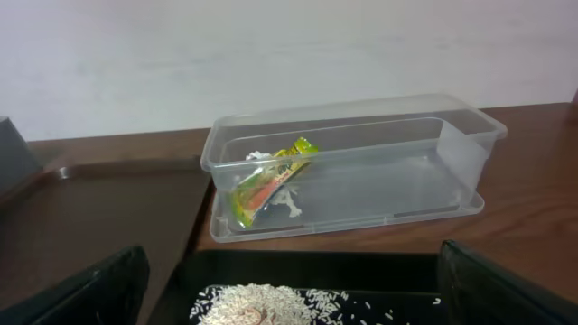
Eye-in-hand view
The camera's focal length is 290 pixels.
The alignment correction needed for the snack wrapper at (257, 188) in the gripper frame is 3.4 cm left and 9.5 cm down.
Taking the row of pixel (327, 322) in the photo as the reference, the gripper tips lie above it.
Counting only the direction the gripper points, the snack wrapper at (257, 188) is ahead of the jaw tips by 21.9 cm.
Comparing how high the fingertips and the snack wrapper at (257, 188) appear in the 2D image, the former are lower.
